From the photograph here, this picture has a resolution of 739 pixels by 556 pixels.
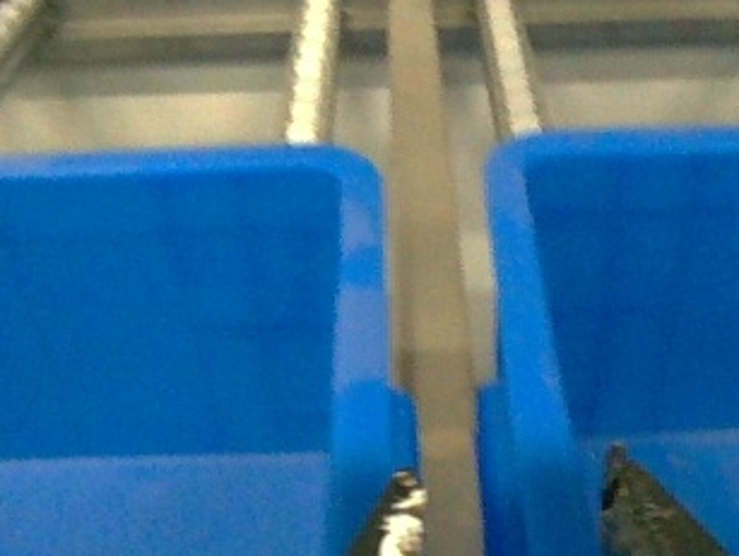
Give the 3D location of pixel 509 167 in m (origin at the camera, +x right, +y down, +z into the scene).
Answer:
(0.049, -0.039, 0.341)

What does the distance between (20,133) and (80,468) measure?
66.1cm

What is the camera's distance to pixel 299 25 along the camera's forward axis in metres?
0.866

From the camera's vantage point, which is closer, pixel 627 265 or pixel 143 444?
pixel 627 265

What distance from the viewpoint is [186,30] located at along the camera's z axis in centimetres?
95.6

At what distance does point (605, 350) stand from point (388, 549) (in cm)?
33.6

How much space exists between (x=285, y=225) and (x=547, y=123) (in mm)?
422

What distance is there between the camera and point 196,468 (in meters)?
0.443

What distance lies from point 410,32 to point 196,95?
29.4 cm

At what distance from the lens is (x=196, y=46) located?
3.150ft

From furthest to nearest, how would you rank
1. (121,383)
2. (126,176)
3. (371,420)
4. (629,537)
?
1. (121,383)
2. (126,176)
3. (371,420)
4. (629,537)

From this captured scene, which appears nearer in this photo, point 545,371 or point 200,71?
point 545,371

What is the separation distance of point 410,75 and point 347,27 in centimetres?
22.0

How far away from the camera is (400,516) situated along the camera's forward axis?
3.77 inches

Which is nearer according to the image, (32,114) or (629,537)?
(629,537)

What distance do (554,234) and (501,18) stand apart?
1.766ft

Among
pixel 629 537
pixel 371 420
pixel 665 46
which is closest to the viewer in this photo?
pixel 629 537

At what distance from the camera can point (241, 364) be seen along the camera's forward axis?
0.411 meters

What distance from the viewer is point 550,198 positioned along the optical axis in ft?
1.179

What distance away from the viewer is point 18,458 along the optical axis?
452 millimetres

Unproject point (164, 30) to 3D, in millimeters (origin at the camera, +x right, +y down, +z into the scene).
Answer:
(-196, -240, 958)

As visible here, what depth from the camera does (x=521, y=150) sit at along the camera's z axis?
34.8 centimetres

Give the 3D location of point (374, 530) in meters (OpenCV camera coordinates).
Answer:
(0.001, 0.023, 0.088)
